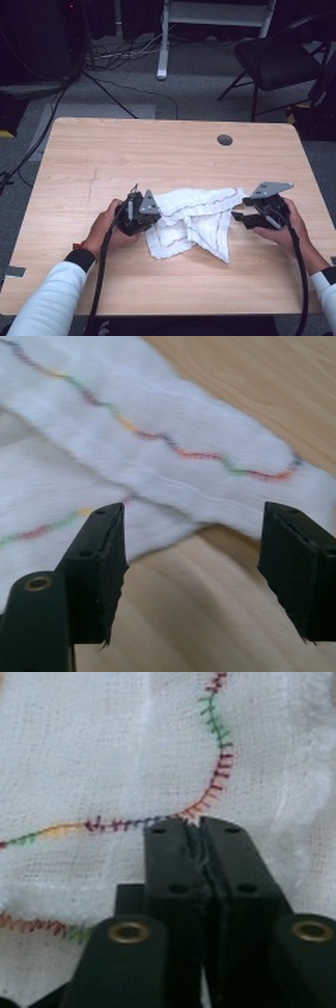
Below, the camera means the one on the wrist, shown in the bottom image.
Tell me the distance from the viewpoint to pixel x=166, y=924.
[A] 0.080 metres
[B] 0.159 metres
[A] 0.080 metres

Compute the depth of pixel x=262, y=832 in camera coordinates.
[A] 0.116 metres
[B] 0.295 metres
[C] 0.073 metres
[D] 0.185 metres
[A] 0.116 metres

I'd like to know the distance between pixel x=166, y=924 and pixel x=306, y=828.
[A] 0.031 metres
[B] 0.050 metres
[B] 0.050 metres

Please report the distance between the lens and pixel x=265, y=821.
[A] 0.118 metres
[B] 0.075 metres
[A] 0.118 metres

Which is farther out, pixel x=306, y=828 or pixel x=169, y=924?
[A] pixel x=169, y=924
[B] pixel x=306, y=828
[B] pixel x=306, y=828

